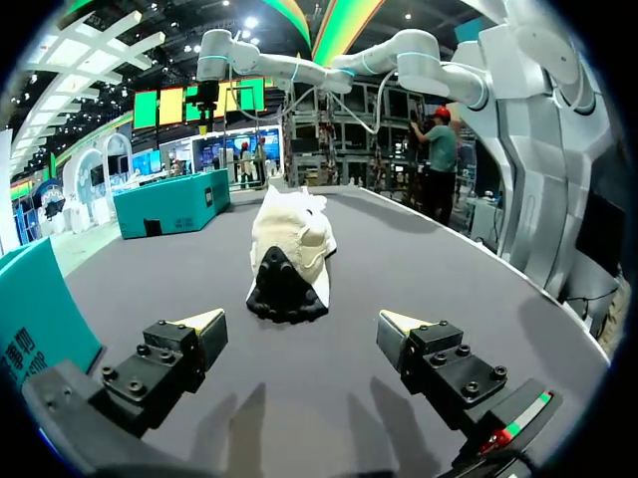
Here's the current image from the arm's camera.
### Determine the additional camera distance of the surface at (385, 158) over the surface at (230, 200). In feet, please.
5.5 ft

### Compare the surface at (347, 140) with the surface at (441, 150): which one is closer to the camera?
The surface at (441, 150)

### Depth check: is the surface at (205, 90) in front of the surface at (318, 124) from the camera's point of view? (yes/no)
Yes

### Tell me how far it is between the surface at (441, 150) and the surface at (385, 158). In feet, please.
2.7 ft

